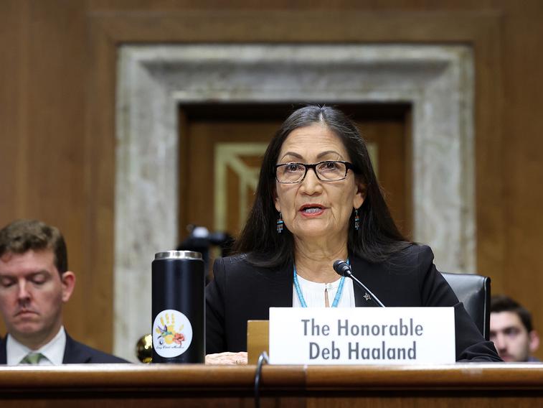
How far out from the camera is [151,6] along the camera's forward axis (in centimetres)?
459

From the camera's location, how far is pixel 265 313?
242 cm

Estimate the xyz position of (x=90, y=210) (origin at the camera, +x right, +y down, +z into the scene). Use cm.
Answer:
(-91, 3, 450)

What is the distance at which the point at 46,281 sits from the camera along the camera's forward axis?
3.07m

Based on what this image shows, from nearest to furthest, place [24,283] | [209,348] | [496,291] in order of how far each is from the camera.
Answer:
[209,348] < [24,283] < [496,291]

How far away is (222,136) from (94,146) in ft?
2.46

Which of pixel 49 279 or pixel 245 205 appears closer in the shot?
pixel 49 279

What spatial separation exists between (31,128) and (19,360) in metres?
1.79

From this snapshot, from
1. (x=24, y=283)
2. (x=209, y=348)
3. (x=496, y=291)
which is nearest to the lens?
(x=209, y=348)

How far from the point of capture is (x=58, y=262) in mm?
3141

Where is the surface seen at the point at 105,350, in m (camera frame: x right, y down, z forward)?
(-0.82, 0.73, 4.41)

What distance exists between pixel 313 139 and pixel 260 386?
1222mm

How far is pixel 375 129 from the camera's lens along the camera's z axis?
489 centimetres

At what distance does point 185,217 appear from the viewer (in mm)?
4809

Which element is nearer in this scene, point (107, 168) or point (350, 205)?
point (350, 205)

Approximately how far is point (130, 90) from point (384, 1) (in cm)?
138

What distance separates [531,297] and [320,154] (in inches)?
92.9

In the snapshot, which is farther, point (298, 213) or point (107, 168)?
point (107, 168)

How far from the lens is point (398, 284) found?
2411 millimetres

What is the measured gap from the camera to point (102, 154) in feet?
14.8

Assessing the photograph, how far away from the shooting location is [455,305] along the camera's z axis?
2.31 m

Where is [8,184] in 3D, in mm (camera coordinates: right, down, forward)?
(-1333, -96, 4528)

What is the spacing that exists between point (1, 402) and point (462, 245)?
11.0 ft
